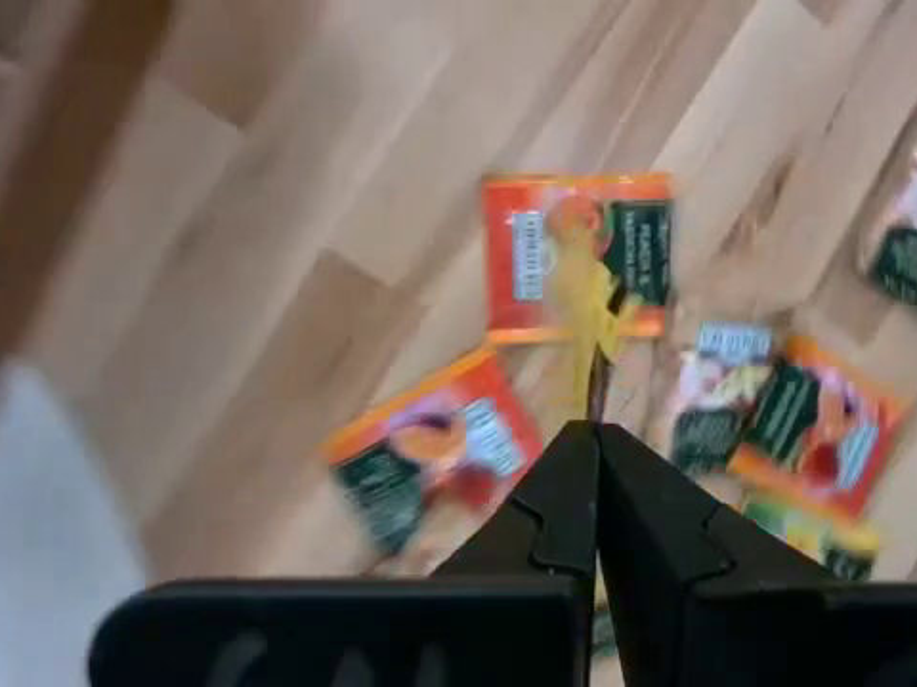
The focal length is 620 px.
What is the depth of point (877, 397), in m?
0.284
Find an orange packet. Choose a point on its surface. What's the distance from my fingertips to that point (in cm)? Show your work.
Where the fingertips would meet: pixel (604, 457), depth ≈ 11.0 cm
Orange packet: pixel (820, 430), depth ≈ 27.6 cm
Ahead = object depth − fingertip depth = 27.6 − 11.0 = 16.6 cm
Right of the fingertips ≈ 11.2 cm
Down from the fingertips ≈ 1.7 cm
Total distance = √(ahead² + right² + down²) = √(16.6² + 11.2² + 1.7²) = 20.1 cm
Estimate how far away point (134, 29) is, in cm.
20.2
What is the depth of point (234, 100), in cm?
21.6
